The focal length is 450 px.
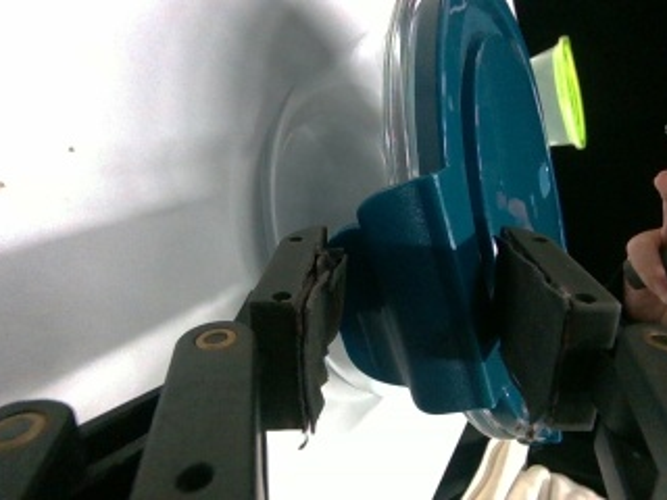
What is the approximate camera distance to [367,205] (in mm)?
78

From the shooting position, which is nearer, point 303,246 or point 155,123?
point 303,246

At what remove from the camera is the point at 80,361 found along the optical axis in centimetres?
9.4

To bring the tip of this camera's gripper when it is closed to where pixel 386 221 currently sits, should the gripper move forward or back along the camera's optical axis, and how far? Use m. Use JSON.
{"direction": "back", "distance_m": 0.036}

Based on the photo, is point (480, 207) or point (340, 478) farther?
point (340, 478)

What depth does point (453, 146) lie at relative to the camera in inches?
3.22

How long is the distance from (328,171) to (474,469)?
0.27 metres

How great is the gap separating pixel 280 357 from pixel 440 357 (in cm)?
2.9

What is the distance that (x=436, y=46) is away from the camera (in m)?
0.08

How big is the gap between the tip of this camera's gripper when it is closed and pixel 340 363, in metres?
0.06

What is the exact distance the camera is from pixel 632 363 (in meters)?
0.06

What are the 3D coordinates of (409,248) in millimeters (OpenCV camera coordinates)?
(13, 0, 76)

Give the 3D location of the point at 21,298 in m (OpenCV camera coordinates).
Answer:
(-0.057, 0.009, 0.088)

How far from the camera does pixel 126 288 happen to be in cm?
10.4

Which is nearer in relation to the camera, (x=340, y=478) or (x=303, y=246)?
(x=303, y=246)

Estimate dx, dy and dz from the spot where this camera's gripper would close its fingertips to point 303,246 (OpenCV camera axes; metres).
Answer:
(-0.025, -0.008, -0.019)

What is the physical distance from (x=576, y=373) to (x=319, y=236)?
5.6 centimetres

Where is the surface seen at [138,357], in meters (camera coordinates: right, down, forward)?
(-0.043, 0.024, 0.104)

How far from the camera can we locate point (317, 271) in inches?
3.41

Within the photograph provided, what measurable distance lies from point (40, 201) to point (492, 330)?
91mm

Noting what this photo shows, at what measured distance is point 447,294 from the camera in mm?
77

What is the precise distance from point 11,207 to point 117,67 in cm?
4.1

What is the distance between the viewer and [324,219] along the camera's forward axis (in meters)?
0.17

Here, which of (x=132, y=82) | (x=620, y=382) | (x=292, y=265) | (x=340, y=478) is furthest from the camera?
(x=340, y=478)

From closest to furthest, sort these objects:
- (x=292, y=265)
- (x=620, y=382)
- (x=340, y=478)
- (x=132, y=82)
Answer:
(x=620, y=382), (x=292, y=265), (x=132, y=82), (x=340, y=478)

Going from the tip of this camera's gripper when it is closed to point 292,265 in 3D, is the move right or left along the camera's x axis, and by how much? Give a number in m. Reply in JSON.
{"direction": "left", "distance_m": 0.026}

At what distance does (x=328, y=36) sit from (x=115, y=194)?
11.9 cm
